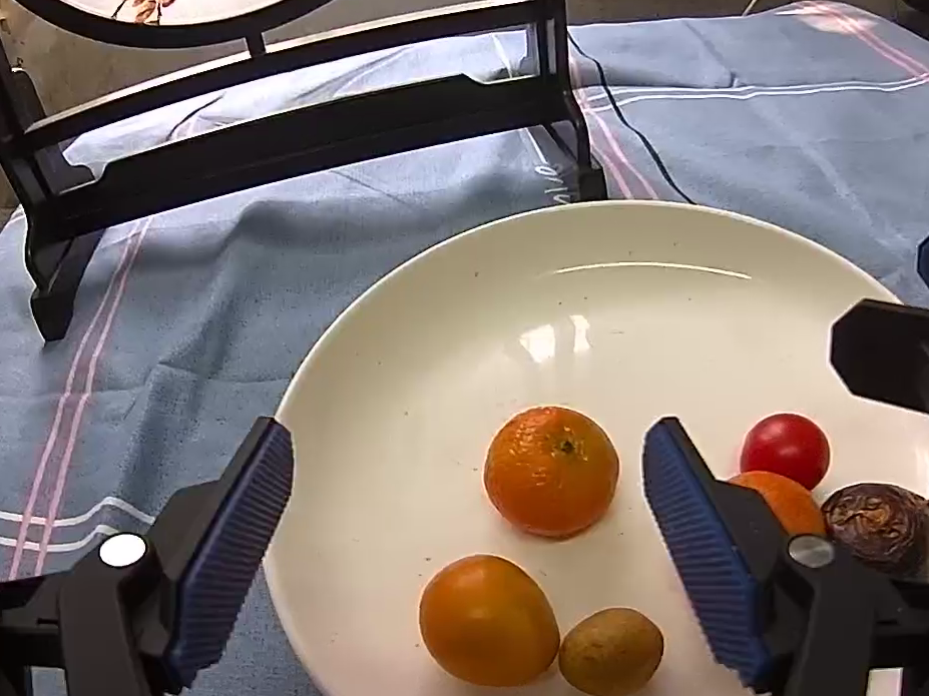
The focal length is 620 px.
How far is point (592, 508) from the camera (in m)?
0.180
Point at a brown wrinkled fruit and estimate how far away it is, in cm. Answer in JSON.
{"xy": [884, 525], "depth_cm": 14.4}
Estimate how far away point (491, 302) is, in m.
0.273
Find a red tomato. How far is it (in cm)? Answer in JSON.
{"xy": [784, 444], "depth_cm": 17.7}
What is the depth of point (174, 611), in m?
0.066
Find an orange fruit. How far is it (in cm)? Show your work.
Position in the image: (550, 462)
Edges: (486, 455), (615, 487)
Size in the image = √((615 - 486)² + (487 - 455)²) = 133 px
Actual size ≈ 4.2 cm
Distance = focal length × actual size / size in the image = 620 × 4.2 / 133 = 19.6 cm
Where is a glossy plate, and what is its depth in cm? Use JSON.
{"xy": [627, 312], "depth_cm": 26.6}
